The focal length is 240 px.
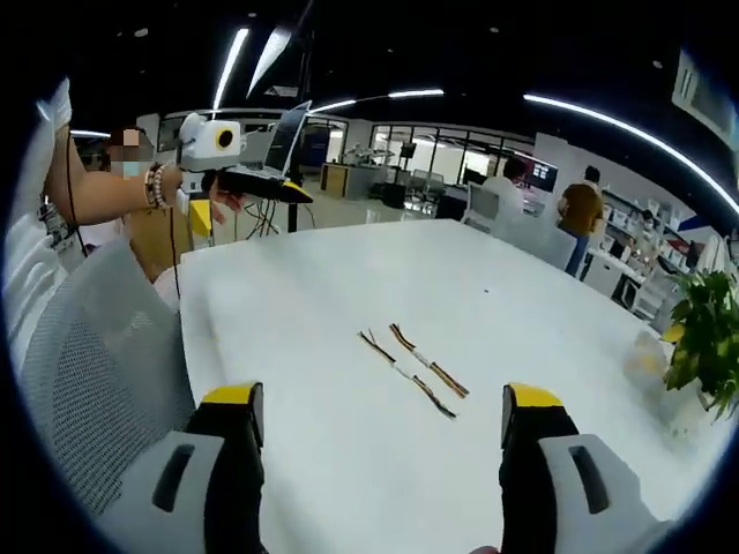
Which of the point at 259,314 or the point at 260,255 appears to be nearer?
the point at 259,314

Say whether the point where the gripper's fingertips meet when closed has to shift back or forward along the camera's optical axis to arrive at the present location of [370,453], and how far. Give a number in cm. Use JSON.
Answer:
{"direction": "forward", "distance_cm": 6.5}

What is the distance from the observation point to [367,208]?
4.382 metres

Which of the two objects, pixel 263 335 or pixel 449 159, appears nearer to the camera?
pixel 263 335

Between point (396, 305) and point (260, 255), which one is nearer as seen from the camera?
point (396, 305)

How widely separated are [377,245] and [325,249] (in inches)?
6.17

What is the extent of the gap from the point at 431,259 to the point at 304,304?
387mm

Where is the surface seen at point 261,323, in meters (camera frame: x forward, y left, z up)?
(0.327, 0.173, -0.064)

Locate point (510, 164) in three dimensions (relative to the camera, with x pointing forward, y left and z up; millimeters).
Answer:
(1908, -1278, 1120)

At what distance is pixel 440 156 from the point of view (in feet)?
17.803

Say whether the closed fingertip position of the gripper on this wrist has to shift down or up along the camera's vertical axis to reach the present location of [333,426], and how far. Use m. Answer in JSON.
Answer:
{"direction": "down", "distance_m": 0.094}

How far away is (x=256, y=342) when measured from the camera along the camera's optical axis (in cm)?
29.4

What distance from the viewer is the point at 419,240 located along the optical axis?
30.78 inches

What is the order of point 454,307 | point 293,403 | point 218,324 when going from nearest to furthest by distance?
point 293,403 < point 218,324 < point 454,307

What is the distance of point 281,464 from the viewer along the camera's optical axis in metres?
0.163

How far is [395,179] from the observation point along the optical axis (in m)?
5.152

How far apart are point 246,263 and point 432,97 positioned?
5.606 m

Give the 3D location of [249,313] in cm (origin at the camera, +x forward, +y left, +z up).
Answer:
(34.2, 20.1, -5.2)

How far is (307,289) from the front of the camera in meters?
0.431

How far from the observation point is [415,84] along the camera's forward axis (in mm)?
3493

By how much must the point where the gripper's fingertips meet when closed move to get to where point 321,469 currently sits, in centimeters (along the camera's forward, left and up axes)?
(4.1, 6.3, -11.8)

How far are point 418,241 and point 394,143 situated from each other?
6116mm

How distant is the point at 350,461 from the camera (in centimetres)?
18.2

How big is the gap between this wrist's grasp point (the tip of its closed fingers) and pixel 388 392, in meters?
0.156

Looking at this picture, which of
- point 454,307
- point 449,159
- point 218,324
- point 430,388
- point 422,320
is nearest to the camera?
point 430,388

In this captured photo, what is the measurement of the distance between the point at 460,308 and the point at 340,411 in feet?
1.015

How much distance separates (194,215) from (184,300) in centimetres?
24.7
